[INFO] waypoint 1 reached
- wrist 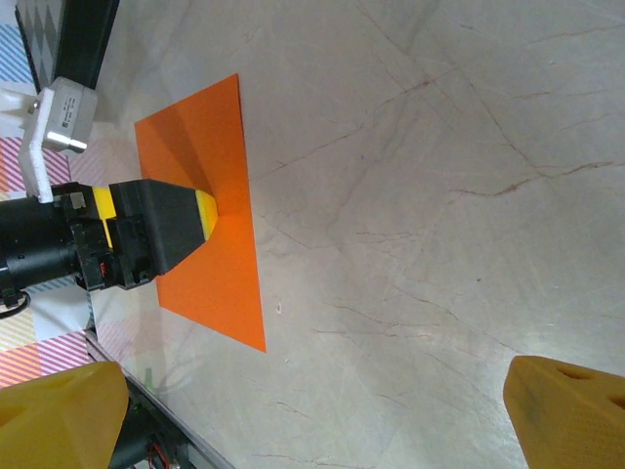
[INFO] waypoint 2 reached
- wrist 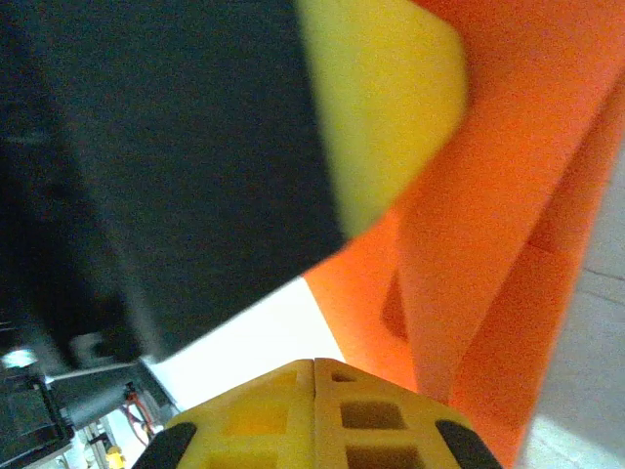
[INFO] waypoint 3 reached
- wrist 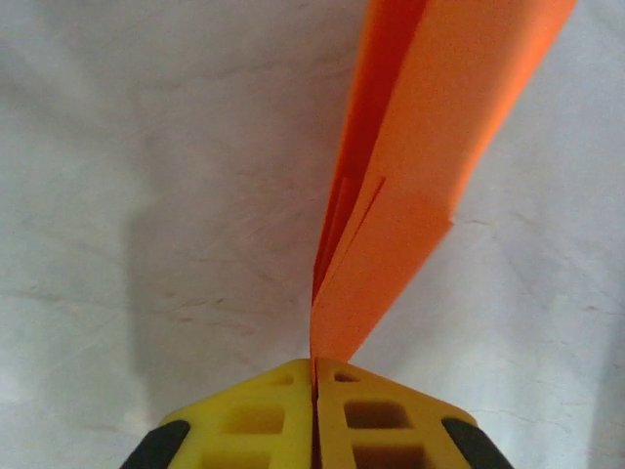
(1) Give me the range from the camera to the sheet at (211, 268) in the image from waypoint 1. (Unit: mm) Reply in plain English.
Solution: 310 mm, roughly.
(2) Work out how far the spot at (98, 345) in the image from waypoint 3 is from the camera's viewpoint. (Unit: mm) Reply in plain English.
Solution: About 101 mm from the camera.
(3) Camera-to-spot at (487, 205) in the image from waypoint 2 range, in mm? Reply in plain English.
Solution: Maybe 78 mm.
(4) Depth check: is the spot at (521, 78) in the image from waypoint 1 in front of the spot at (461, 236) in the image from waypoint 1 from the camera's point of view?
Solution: yes
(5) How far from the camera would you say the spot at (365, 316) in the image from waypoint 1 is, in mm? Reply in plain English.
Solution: It's about 197 mm away.
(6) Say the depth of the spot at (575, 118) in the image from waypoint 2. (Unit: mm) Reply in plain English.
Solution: Roughly 62 mm from the viewpoint.
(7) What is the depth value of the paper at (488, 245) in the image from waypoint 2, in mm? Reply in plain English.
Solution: Maybe 80 mm.
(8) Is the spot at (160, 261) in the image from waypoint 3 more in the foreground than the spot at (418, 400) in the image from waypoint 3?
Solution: no
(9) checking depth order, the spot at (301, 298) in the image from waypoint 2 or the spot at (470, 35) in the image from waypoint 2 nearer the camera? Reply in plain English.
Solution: It looks like the spot at (470, 35) in the image from waypoint 2 is nearer.
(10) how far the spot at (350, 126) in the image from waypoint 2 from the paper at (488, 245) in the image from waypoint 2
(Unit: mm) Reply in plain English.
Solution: Roughly 48 mm in a straight line.
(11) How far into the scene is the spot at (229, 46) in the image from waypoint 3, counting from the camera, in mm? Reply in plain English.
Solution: Approximately 108 mm.
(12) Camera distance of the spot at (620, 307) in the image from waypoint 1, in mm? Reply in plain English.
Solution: Estimated at 119 mm.
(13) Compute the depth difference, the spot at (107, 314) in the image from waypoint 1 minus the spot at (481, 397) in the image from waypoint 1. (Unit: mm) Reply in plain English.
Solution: Around 415 mm deeper.
